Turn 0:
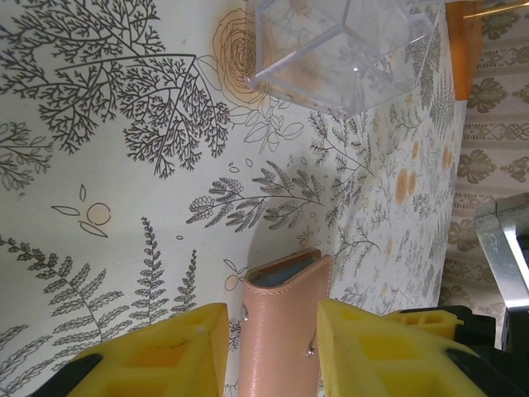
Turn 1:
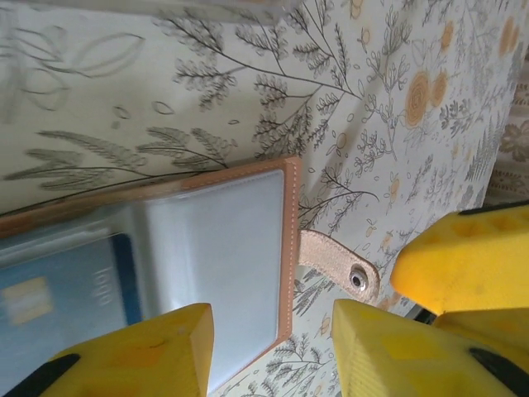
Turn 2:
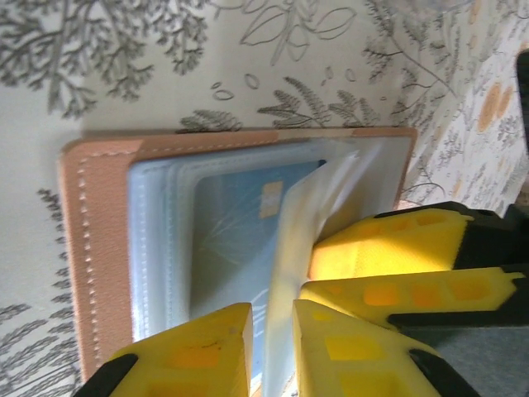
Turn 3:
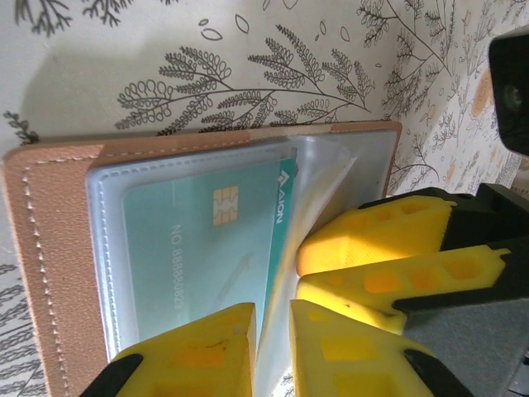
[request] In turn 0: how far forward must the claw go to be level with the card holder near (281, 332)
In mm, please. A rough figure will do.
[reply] about 44 millimetres
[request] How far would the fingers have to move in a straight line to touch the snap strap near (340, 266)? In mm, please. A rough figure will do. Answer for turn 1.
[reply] about 70 millimetres
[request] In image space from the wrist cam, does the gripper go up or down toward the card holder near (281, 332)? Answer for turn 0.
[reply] down
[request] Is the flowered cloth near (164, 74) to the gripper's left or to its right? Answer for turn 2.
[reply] left
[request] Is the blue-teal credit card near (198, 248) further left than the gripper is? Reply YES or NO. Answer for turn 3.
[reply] YES
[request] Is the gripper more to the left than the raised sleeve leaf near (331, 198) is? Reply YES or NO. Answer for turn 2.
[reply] YES
